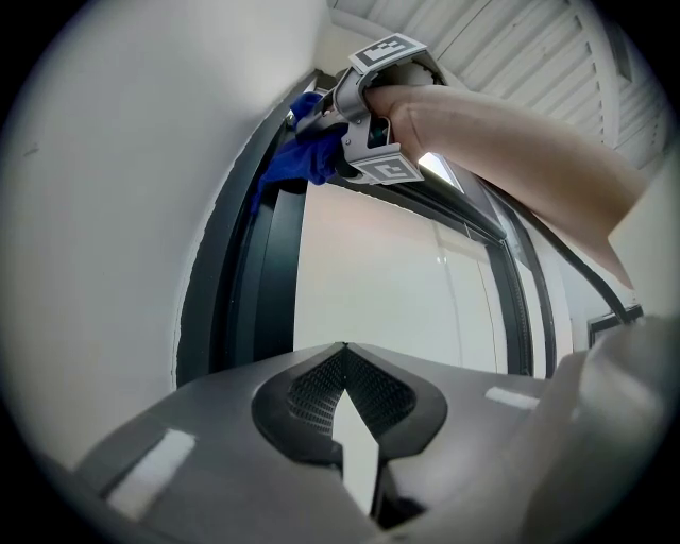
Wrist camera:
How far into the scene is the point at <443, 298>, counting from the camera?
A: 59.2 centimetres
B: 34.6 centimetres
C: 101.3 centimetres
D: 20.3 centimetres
B
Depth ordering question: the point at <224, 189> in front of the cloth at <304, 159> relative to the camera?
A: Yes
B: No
A
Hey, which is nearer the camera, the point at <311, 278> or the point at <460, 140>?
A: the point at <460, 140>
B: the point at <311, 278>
A
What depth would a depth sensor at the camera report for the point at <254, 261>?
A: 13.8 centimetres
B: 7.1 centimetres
A
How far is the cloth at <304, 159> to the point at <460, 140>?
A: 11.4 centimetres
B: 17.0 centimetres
B
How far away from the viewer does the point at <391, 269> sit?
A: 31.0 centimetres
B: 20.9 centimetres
A
